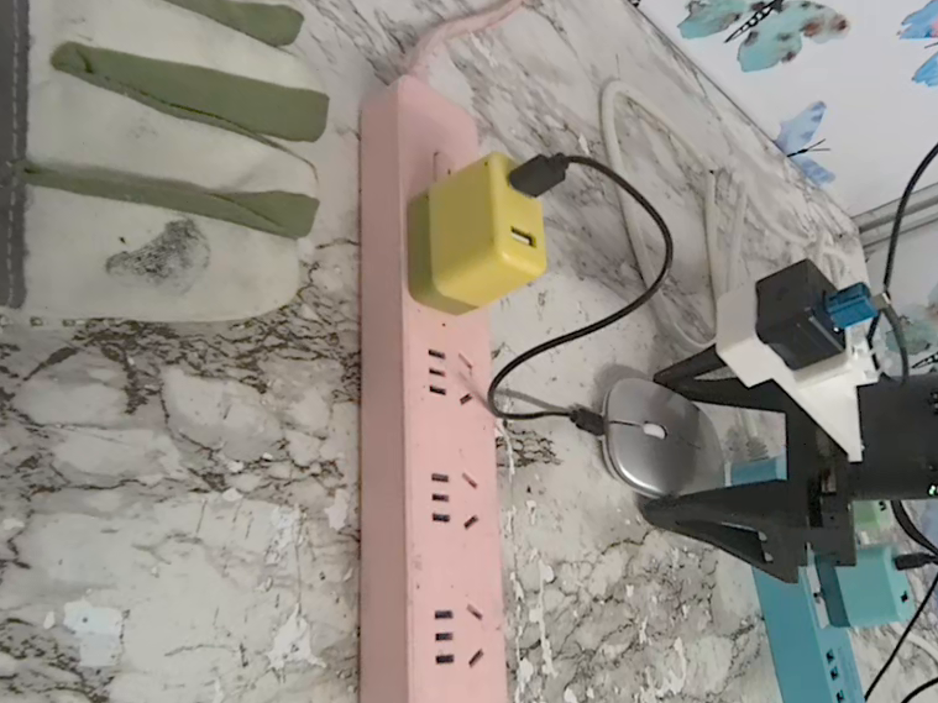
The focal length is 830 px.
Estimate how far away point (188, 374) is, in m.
0.248
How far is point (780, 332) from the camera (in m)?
0.320
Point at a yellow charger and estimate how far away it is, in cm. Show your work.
Position in the image: (478, 236)
Opposite edges: (409, 272), (539, 201)
Size in pixels = sqrt((539 - 409)**2 + (272 - 201)**2) = 148 px
True size ~ 5.1 cm
Distance = focal length * true size / size in pixels = 830 * 5.1 / 148 = 28.6 cm
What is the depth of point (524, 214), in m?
0.285
